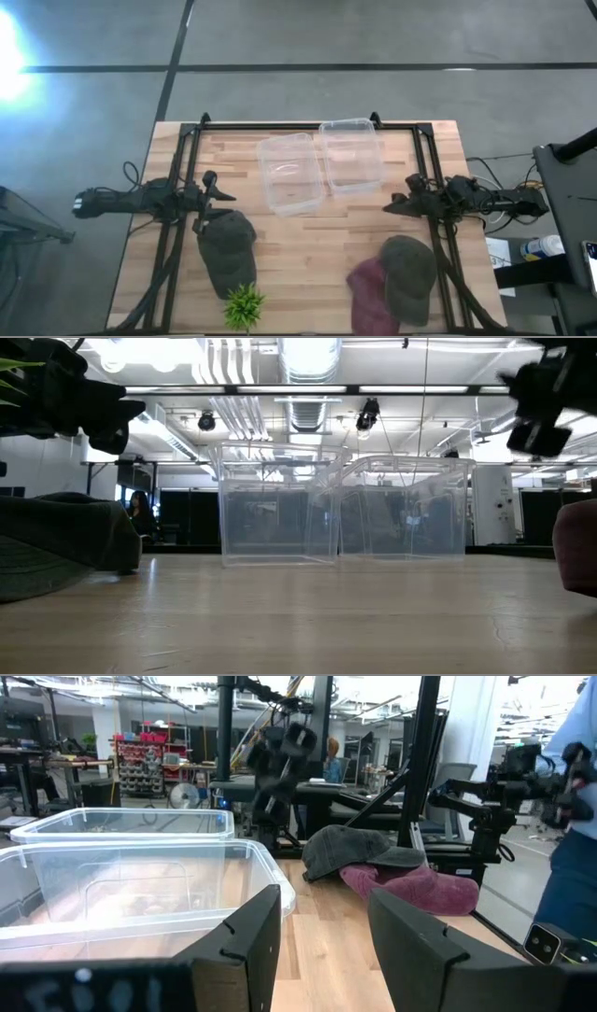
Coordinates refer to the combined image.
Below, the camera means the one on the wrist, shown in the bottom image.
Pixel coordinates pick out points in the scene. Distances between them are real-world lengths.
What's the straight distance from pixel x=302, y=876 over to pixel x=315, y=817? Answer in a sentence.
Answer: Measured point to point, pixel x=302, y=876 and pixel x=315, y=817 are 395 mm apart.
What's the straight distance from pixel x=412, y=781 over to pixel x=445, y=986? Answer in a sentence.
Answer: Measured point to point, pixel x=412, y=781 and pixel x=445, y=986 are 690 mm apart.
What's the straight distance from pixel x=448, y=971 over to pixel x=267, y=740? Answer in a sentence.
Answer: Measured point to point, pixel x=448, y=971 and pixel x=267, y=740 are 554 mm apart.
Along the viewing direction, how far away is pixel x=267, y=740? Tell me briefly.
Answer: Pixel x=267, y=740 appears at a camera distance of 560 mm.
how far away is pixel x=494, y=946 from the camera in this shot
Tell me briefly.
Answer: The camera sees pixel x=494, y=946 at a depth of 406 mm.
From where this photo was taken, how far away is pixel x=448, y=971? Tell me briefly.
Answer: The camera is separated from pixel x=448, y=971 by 60 mm.
